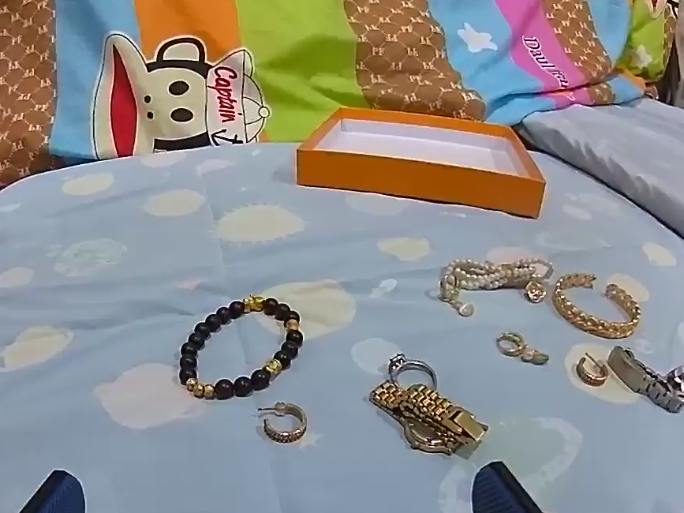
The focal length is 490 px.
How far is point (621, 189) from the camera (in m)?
0.401
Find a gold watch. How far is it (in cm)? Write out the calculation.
Position in the image: (429, 421)
Endpoints: (408, 443), (440, 394)
Size in the image = √((440 − 408)² + (443 − 394)²) = 59 px
Physical size ≈ 2.3 cm
Depth = focal length × physical size ÷ size in the image = 490 × 2.3 ÷ 59 = 19.1 cm
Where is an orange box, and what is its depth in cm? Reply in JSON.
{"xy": [421, 188], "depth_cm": 36.6}
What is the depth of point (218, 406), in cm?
20.3
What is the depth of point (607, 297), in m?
0.258
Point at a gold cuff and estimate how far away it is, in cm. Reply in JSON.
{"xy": [595, 308], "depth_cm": 24.8}
